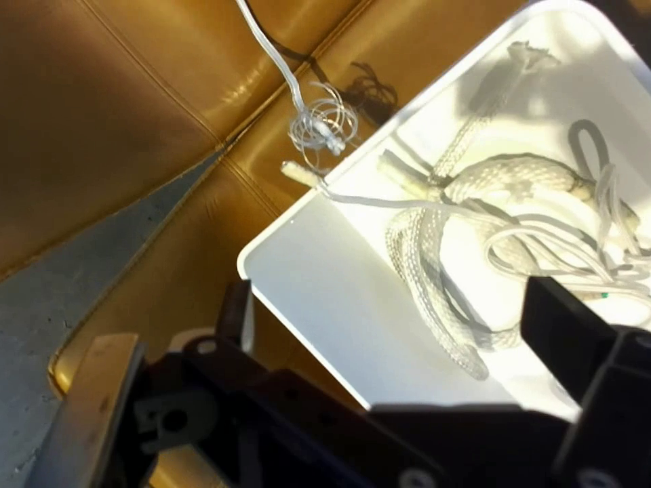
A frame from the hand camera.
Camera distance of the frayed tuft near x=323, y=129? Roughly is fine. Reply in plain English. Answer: Approximately 464 mm.
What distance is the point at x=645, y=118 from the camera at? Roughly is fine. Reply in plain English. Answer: 381 mm from the camera.
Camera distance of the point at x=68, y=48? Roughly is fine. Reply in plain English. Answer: Around 442 mm.
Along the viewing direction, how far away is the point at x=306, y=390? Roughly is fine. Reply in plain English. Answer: It's 93 mm away.
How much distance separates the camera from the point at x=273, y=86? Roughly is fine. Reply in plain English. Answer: The depth is 461 mm.
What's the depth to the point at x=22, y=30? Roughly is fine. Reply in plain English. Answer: Its depth is about 424 mm.
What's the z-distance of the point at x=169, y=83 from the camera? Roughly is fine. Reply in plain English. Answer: I'd estimate 471 mm.
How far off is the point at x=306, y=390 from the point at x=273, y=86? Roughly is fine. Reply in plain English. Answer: Looks like 409 mm.
